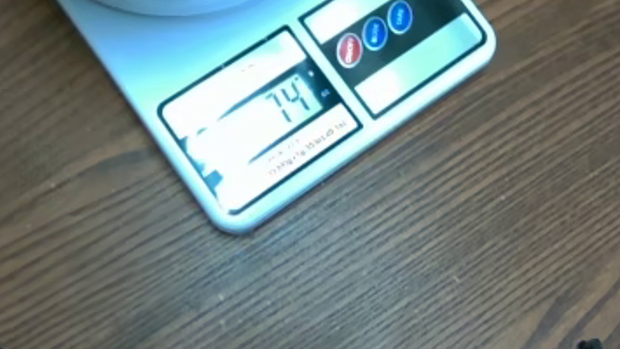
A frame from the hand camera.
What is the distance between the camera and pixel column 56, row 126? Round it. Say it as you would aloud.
Ten inches.

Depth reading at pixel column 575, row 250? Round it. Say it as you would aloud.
Ten inches.

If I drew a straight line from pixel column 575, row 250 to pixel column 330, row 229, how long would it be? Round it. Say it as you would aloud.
Four inches.

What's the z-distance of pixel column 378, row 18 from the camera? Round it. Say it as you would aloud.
Ten inches.

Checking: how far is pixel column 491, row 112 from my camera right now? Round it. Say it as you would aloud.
Ten inches.

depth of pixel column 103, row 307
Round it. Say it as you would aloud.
Nine inches.

